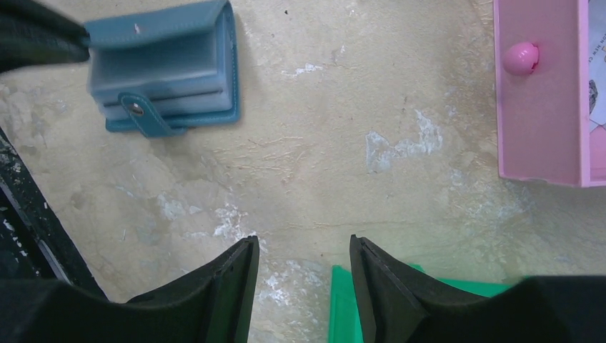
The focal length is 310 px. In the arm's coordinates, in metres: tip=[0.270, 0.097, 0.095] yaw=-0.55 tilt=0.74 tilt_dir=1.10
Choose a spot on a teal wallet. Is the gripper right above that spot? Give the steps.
Teal wallet: at (163, 76)
Spot straight below the gripper: (312, 222)
Error right in the picture ~ -0.100 m
Error up in the picture ~ 0.103 m
Picture right, in the arm's axes = (cos(yaw), sin(yaw)) = (cos(-0.55), sin(-0.55)) = (0.853, -0.523)
Picture up, in the arm's axes = (-sin(yaw), cos(yaw)) = (0.523, 0.853)
Move = error right * picture right + error up * picture up = -0.100 * (0.853, -0.523) + 0.103 * (0.523, 0.853) = (-0.031, 0.140) m
Goal = tip + move = (0.270, 0.097) + (-0.031, 0.140) = (0.239, 0.237) m
Length of the move = sqrt((-0.031)**2 + 0.140**2) = 0.143 m
Lined up (within 0.02 m)? 0.143 >= 0.02, so no
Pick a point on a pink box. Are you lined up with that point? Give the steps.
Pink box: at (552, 153)
Spot straight below the gripper: (312, 222)
Error right in the picture ~ 0.135 m
Error up in the picture ~ 0.048 m
Picture right, in the arm's axes = (cos(yaw), sin(yaw)) = (cos(-0.55), sin(-0.55)) = (0.853, -0.523)
Picture up, in the arm's axes = (-sin(yaw), cos(yaw)) = (0.523, 0.853)
Move = error right * picture right + error up * picture up = 0.135 * (0.853, -0.523) + 0.048 * (0.523, 0.853) = (0.140, -0.030) m
Goal = tip + move = (0.270, 0.097) + (0.140, -0.030) = (0.410, 0.067) m
Length of the move = sqrt(0.140**2 + (-0.030)**2) = 0.143 m
Lined up (within 0.02 m)? 0.143 >= 0.02, so no
